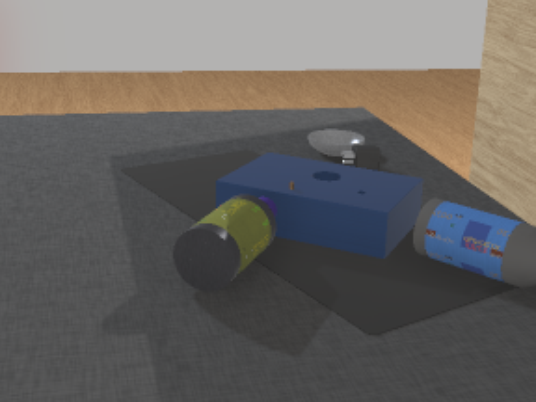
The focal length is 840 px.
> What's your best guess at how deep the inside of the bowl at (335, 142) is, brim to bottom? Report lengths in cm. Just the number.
2.2
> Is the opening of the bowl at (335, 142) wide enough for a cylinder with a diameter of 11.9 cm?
No.
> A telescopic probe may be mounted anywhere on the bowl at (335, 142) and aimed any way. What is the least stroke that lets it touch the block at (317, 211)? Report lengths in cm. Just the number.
17.8
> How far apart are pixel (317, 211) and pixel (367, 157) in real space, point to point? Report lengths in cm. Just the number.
29.6
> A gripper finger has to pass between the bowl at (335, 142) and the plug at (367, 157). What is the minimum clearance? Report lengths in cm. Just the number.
2.6
